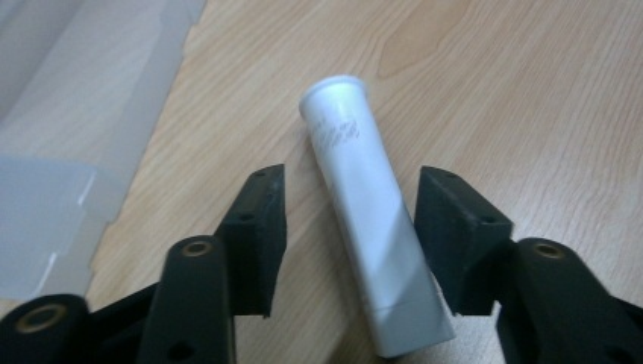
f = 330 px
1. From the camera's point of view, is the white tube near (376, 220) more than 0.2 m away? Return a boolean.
False
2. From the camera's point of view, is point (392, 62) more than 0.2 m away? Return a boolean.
False
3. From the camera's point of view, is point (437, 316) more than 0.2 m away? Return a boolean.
False
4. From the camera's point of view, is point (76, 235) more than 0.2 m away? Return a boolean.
False
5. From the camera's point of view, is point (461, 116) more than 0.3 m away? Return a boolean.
False
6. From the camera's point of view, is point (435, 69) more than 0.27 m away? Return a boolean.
False
